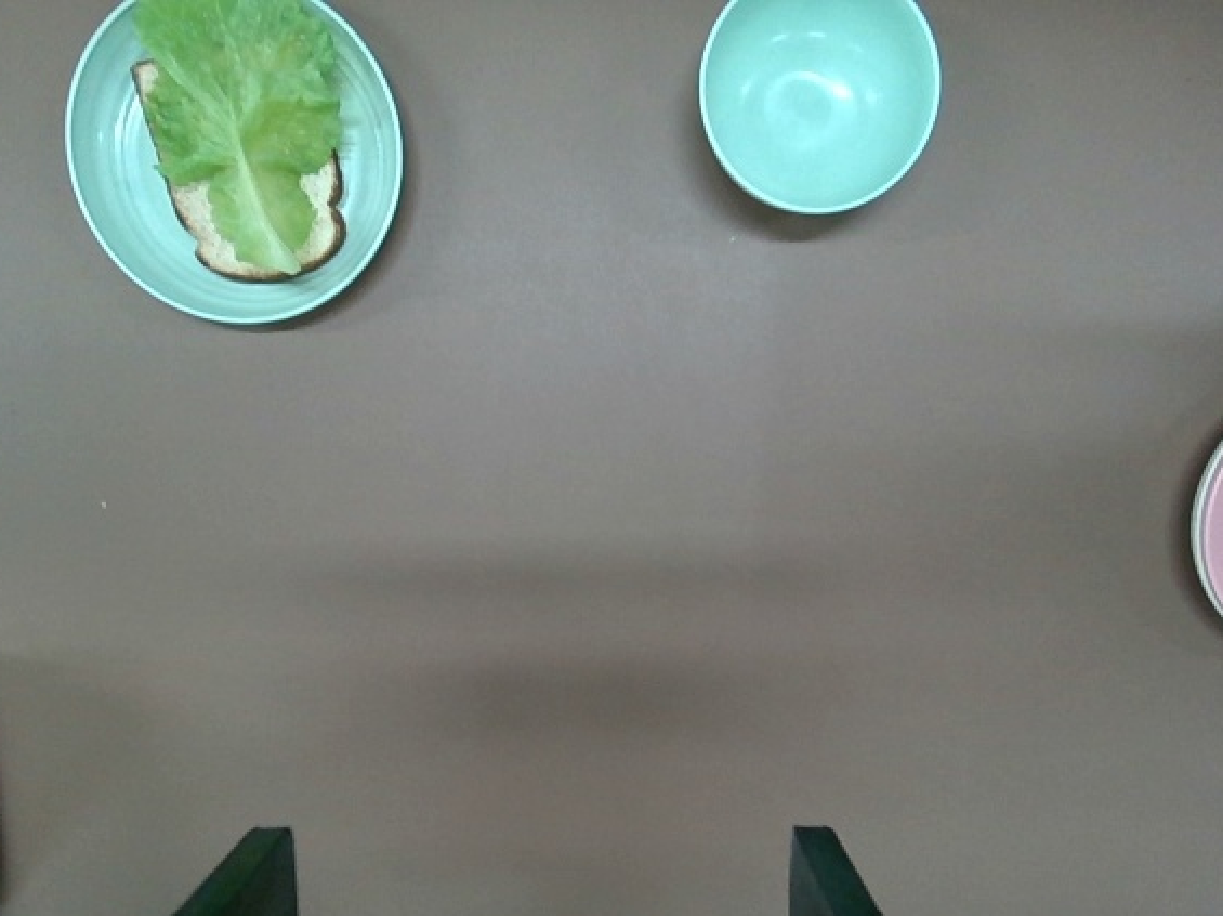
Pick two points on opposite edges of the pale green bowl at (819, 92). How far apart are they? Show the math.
Real size ≈ 13.1 cm
Edges: (702, 107), (938, 107)
Apparent size = 938 - 702 = 236 px
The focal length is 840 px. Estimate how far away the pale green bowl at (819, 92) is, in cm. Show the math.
Depth = focal length · real size / apparent size = 840 · 13.1 / 236 = 46.6 cm
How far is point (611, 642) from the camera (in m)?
0.57
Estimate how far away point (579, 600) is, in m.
0.56
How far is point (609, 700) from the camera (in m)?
0.57
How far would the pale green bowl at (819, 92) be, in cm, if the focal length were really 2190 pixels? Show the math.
Depth = focal length · real size / apparent size = 2190 · 13.1 / 236 = 121.6 cm
